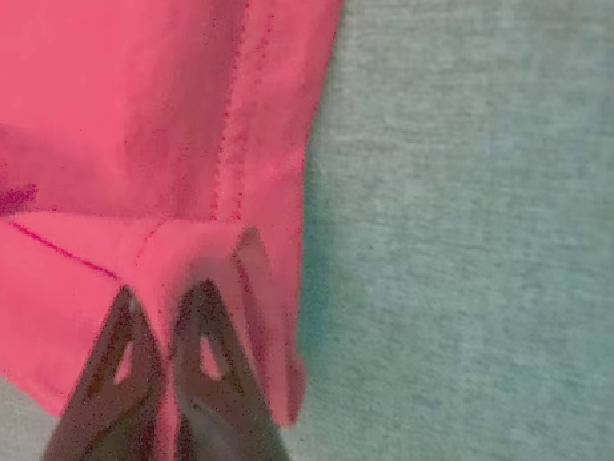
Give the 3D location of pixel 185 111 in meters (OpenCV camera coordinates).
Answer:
(-0.024, -0.024, 0.131)

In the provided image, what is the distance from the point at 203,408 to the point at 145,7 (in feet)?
0.27

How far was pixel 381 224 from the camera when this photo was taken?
0.14 meters

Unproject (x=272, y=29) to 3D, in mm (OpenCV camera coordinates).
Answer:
(-7, -38, 128)

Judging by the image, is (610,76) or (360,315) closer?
(610,76)

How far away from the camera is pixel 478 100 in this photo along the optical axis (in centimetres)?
12.8

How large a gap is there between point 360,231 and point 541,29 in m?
0.05

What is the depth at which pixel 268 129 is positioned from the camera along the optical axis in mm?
134

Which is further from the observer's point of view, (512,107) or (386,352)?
(386,352)

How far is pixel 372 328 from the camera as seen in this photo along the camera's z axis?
0.485 feet

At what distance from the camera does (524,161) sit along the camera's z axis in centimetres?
12.9

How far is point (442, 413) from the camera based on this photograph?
0.15 meters

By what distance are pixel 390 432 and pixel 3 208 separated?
4.25 inches

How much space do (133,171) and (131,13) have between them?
3.2cm

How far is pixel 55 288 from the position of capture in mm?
134

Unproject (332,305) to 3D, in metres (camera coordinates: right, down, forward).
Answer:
(0.005, 0.017, 0.148)

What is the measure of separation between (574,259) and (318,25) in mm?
63

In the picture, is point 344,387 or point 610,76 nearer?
point 610,76

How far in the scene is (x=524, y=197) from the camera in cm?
13.1

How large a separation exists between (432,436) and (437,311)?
0.101 feet

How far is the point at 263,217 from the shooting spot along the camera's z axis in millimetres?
139
